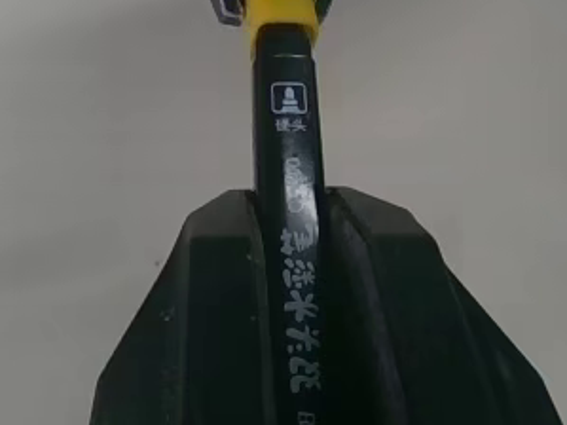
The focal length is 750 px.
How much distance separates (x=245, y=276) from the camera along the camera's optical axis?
0.073 m

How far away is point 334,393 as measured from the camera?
0.080 meters

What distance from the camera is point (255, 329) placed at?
2.64 inches

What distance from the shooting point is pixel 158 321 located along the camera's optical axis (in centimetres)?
7.1

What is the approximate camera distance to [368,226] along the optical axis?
0.081 m

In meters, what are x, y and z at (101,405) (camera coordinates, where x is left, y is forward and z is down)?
(0.016, 0.066, 0.017)

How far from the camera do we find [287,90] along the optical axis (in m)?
0.103

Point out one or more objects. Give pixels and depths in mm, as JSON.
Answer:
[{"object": "marker", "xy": [292, 211], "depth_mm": 91}]

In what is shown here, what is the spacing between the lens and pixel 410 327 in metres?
0.068

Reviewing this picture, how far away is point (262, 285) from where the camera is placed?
0.072 metres
